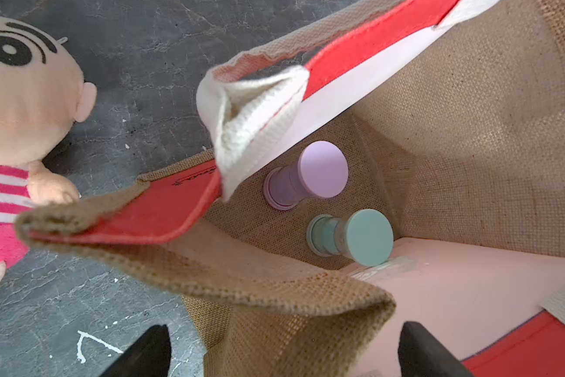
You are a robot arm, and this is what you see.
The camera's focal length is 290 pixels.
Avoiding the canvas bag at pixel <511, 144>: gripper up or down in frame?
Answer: down
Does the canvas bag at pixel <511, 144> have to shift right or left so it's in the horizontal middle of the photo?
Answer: left
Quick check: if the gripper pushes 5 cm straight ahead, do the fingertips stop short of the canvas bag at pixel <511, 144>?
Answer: Yes
